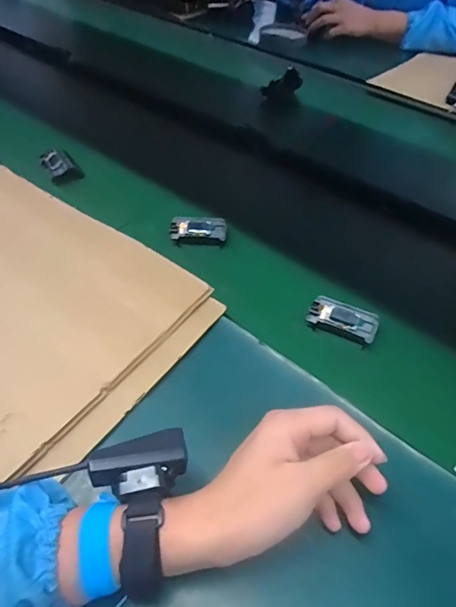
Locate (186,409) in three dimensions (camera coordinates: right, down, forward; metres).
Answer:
(-0.039, 0.101, 0.424)

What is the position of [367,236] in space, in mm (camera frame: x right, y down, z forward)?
(230, -111, 731)

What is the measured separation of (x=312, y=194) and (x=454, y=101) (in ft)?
1.107

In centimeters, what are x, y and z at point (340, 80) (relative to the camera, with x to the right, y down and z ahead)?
(21.3, -42.4, 84.3)

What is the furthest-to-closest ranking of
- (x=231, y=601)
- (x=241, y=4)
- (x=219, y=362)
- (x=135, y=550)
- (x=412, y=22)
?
(x=241, y=4) → (x=412, y=22) → (x=219, y=362) → (x=231, y=601) → (x=135, y=550)

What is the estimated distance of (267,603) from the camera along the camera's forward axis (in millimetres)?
318

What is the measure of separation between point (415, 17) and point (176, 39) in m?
0.573

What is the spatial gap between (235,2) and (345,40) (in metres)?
0.307

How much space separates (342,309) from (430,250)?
327 mm

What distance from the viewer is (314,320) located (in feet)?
1.566

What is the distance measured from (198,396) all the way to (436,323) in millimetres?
471

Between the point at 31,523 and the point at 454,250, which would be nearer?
the point at 31,523

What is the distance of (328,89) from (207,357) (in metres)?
0.652

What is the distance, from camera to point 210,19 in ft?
3.877

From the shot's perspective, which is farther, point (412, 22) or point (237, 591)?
point (412, 22)

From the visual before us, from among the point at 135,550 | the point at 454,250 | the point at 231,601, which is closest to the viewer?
the point at 135,550

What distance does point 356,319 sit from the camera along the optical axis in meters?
0.467

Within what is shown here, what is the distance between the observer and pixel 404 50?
1.031m

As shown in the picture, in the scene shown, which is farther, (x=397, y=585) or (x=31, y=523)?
(x=397, y=585)

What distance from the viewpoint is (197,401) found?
0.427 m

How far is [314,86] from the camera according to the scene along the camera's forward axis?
0.854m

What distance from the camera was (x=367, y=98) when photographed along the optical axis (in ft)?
2.777

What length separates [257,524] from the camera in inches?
11.51
